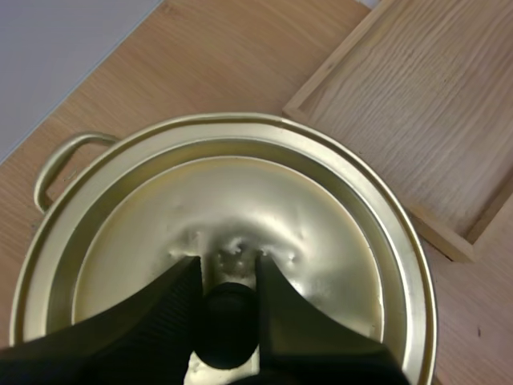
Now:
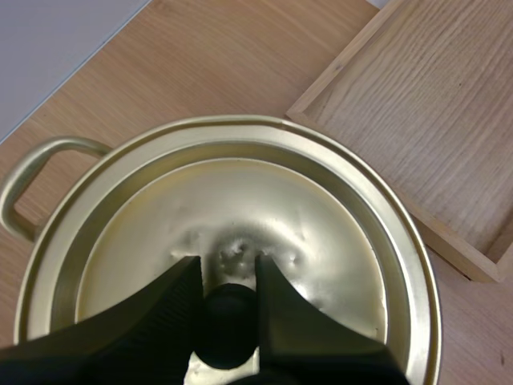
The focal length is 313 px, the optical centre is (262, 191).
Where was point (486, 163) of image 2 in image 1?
[468, 153]
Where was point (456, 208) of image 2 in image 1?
[439, 195]
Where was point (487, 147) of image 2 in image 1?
[469, 139]
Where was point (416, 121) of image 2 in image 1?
[403, 115]
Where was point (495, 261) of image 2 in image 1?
[472, 243]
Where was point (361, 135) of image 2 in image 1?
[352, 128]
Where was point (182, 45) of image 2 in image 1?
[187, 46]
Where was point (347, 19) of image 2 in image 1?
[341, 20]
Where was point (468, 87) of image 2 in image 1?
[453, 82]
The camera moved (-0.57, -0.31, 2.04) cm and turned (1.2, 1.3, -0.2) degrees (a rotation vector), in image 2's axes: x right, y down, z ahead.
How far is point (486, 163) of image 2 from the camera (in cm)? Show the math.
Match in image 1: (468, 153)
Lens distortion: small
Without the rotation = (468, 153) rotated by (-1.2, -1.3, 0.2) degrees = (458, 161)
Disparity in x = 458 - 486 = -28 px
Pixels from centre = 458 - 262 = 196 px
Depth = (focal length * move right - pixels from centre * move ahead) / disparity = (313 * (-0.57) - 196 * 2.04) / (-28) = (-178.41 - 399.84) / (-28) = -578.25 / (-28) = 20.7 cm
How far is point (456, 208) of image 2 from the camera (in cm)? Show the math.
Match in image 1: (439, 195)
Lens distortion: small
Without the rotation = (439, 195) rotated by (-1.2, -1.3, 0.2) degrees = (430, 202)
Disparity in x = 430 - 456 = -26 px
Pixels from centre = 430 - 262 = 168 px
Depth = (focal length * move right - pixels from centre * move ahead) / disparity = (313 * (-0.57) - 168 * 2.04) / (-26) = (-178.41 - 342.72) / (-26) = -521.13 / (-26) = 20.0 cm
